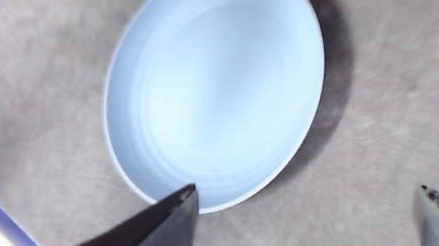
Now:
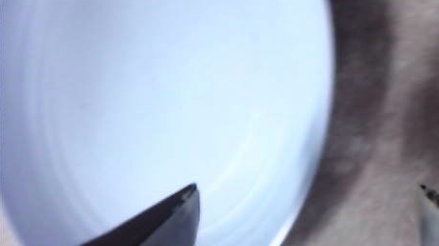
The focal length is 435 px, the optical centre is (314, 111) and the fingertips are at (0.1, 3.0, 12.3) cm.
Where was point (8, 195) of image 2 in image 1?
[120, 154]
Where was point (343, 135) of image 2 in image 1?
[327, 107]
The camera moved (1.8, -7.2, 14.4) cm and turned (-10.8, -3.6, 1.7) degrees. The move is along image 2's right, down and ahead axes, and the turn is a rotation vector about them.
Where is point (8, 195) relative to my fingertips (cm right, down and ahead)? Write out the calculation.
Same point in image 1: (120, 154)
Lens distortion: small
With the camera's turn undone = (120, 154) rotated by (10.8, 3.6, -1.7) degrees = (152, 77)
Disparity in x = 152 - 8 = 144 px
Pixels from centre = 152 - 314 = -162 px
Depth = (focal length * move right - pixels from centre * move ahead) / disparity = (435 * 1.8 - (-162) * 14.4) / 144 = (783 - (-2332.8)) / 144 = 3115.8 / 144 = 21.6 cm
Right of the camera = (x - centre x) * depth / focal length = (8 - 314) * 21.6 / 435 = -15.2 cm
Down from the camera = (y - centre y) * depth / focal length = (195 - 111) * 21.6 / 435 = 4.2 cm
From the fingertips = (right, down, depth) - fingertips = (-15.2, 4.2, 21.6) - (0.1, 3.0, 12.3) = (-15.3, 1.2, 9.3) cm
Between the fingers? no
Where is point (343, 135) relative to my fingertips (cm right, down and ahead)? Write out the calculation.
Same point in image 1: (327, 107)
Lens distortion: small
With the camera's turn undone = (327, 107) rotated by (10.8, 3.6, -1.7) degrees = (354, 23)
Disparity in y = 23 - 135 = -112 px
Pixels from centre = 23 - 111 = -88 px
Depth = (focal length * move down - pixels from centre * move ahead) / disparity = (435 * (-7.2) - (-88) * 14.4) / (-112) = (-3132 - (-1267.2)) / (-112) = -1864.8 / (-112) = 16.6 cm
Right of the camera = (x - centre x) * depth / focal length = (343 - 314) * 16.6 / 435 = 1.1 cm
Down from the camera = (y - centre y) * depth / focal length = (135 - 111) * 16.6 / 435 = 0.9 cm
From the fingertips = (right, down, depth) - fingertips = (1.1, 0.9, 16.6) - (0.1, 3.0, 12.3) = (1.0, -2.1, 4.3) cm
Between the fingers? no
